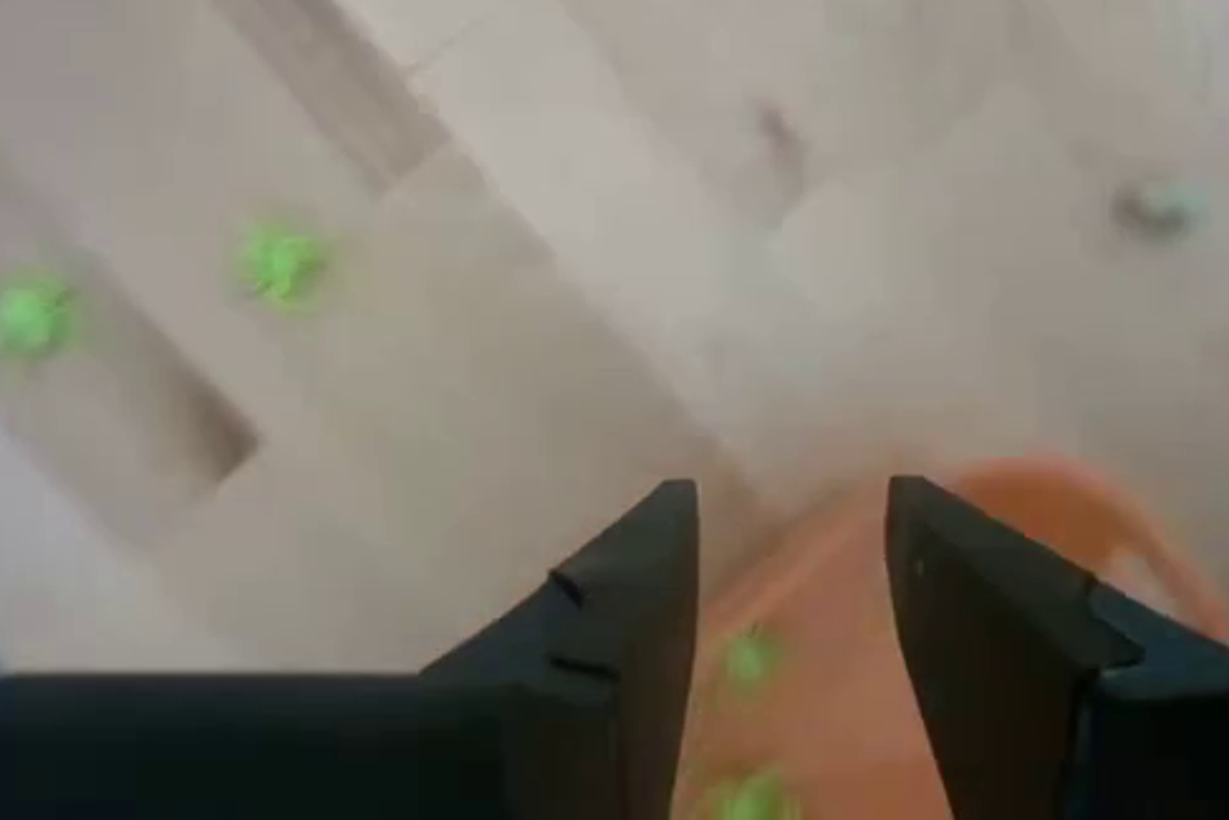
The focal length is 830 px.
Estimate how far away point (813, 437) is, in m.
0.248
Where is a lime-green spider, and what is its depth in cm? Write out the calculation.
Pixel: (31, 319)
Edge pixels: (34, 276), (34, 357)
Size in the image = 357 - 276 = 81 px
Actual size: about 2.1 cm
Distance = focal length * actual size / size in the image = 830 * 2.1 / 81 = 21.5 cm
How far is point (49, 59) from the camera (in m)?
0.214
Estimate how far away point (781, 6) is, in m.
0.240
